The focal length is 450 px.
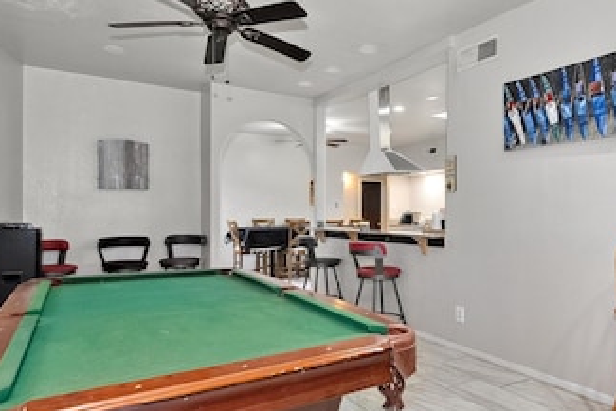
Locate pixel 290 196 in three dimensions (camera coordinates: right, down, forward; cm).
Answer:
(-22, -18, 1002)

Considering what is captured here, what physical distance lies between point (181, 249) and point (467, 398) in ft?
14.6

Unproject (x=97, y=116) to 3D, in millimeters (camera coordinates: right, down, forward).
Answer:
(-2258, -982, 5746)

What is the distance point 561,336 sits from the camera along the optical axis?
8.65 ft

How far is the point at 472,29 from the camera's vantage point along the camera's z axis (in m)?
3.52

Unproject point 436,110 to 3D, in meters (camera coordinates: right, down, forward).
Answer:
(2.07, -1.46, 6.74)

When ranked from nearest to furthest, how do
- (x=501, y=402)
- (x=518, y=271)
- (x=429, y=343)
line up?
(x=501, y=402) → (x=518, y=271) → (x=429, y=343)

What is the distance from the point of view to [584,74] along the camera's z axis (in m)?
2.56

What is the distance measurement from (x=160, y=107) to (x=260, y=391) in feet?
17.8

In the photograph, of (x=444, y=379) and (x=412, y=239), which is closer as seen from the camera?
(x=444, y=379)

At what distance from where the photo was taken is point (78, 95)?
5681mm

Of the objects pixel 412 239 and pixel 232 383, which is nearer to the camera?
pixel 232 383

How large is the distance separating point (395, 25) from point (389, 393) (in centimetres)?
314

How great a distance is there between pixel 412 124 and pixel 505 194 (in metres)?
4.77

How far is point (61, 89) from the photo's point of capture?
5.62 m

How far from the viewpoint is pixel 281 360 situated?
1.16m

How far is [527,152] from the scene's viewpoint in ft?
9.72

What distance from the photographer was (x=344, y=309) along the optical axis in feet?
5.32

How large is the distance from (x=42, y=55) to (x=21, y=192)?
57.1 inches

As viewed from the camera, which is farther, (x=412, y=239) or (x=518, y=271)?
(x=412, y=239)

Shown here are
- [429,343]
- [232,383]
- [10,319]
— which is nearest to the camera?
[232,383]

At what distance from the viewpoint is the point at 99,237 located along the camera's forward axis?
18.8 feet

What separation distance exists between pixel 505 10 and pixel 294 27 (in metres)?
1.64
